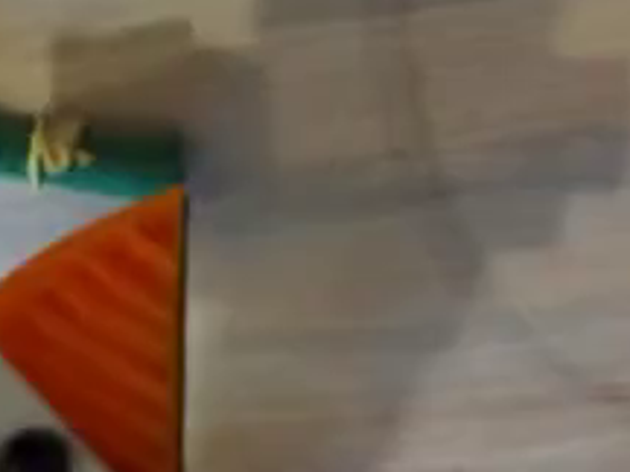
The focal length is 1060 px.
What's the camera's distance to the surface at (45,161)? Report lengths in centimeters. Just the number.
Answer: 32.0
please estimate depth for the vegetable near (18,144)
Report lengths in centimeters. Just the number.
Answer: 32.0
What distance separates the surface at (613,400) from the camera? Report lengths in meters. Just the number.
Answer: 0.397
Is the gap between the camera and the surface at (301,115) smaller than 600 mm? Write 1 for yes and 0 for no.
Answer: 1
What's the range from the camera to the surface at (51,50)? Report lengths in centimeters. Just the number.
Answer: 33.0
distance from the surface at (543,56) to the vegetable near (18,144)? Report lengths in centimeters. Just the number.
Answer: 16.9
